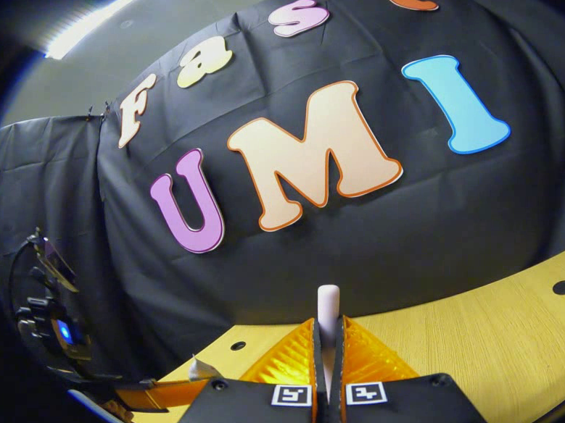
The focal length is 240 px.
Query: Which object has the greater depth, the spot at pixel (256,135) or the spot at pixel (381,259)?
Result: the spot at pixel (256,135)
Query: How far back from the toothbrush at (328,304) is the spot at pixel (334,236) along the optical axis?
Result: 40.7cm
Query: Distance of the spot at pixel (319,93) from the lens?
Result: 51.0cm
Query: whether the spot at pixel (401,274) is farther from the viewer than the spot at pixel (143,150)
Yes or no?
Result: no
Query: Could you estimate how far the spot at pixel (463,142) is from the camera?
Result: 36.8cm
